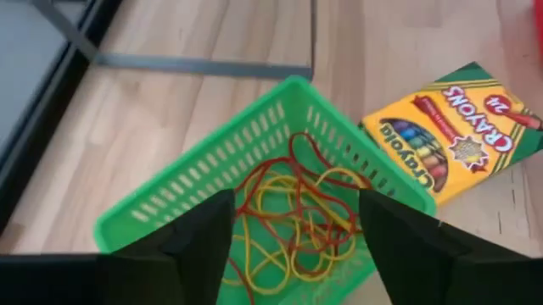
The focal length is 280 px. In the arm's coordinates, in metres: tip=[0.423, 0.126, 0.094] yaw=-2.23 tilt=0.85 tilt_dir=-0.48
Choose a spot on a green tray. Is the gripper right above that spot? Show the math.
Green tray: at (212, 161)
Going straight down, the gripper lands at: (314, 241)
Gap right in the image ≈ -0.057 m
Gap up in the image ≈ 0.043 m
Image right, in the arm's axes = (cos(yaw), sin(yaw)) = (cos(-2.23), sin(-2.23)) = (-0.612, -0.790)
Image up, in the arm's axes = (-sin(yaw), cos(yaw)) = (0.790, -0.612)
Move = gap right × image right + gap up × image up = -0.057 × (-0.612, -0.790) + 0.043 × (0.790, -0.612) = (0.069, 0.019) m
New position = tip + move = (0.423, 0.126) + (0.069, 0.019) = (0.492, 0.145) m
Length of the move = √(0.069² + 0.019²) = 0.072 m
Lined up (within 0.02 m)? 0.072 ≥ 0.02, so no
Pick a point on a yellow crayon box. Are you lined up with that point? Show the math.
Yellow crayon box: at (453, 127)
Going straight down, the gripper lands at: (314, 241)
Gap right in the image ≈ 0.097 m
Gap up in the image ≈ 0.065 m
Image right, in the arm's axes = (cos(yaw), sin(yaw)) = (cos(-2.23), sin(-2.23)) = (-0.612, -0.790)
Image up, in the arm's axes = (-sin(yaw), cos(yaw)) = (0.790, -0.612)
Move = gap right × image right + gap up × image up = 0.097 × (-0.612, -0.790) + 0.065 × (0.790, -0.612) = (-0.008, -0.116) m
New position = tip + move = (0.423, 0.126) + (-0.008, -0.116) = (0.415, 0.010) m
Length of the move = √((-0.008)² + (-0.116)²) = 0.116 m
Lined up (within 0.02 m)? 0.116 ≥ 0.02, so no
